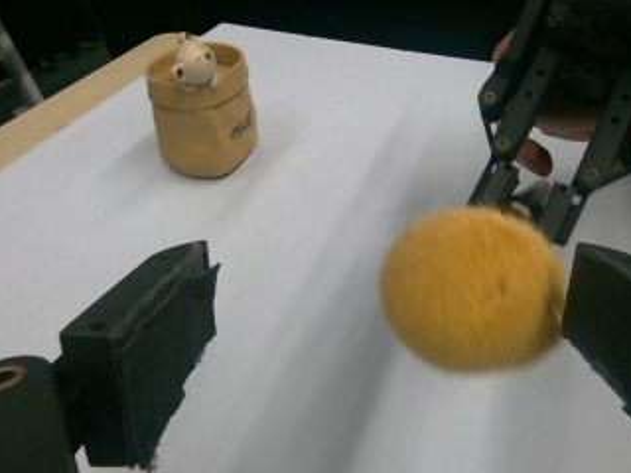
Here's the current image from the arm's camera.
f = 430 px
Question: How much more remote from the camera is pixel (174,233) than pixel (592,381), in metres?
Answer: 0.093

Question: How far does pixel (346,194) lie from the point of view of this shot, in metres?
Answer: 0.328

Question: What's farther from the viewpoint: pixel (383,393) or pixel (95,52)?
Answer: pixel (95,52)

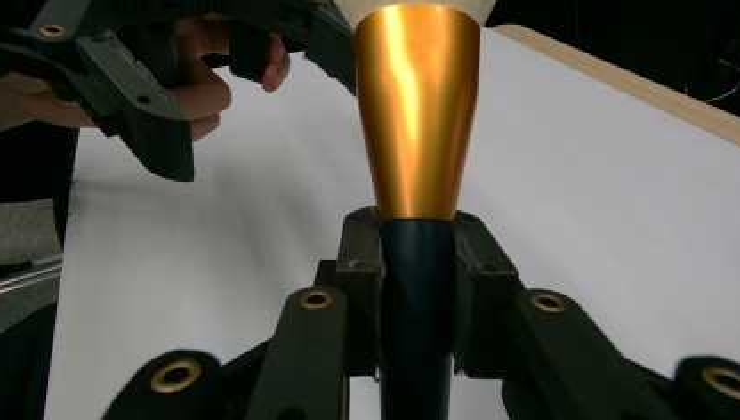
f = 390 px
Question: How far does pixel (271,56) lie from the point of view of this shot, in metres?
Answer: 0.189

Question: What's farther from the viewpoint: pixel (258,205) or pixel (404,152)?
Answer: pixel (258,205)

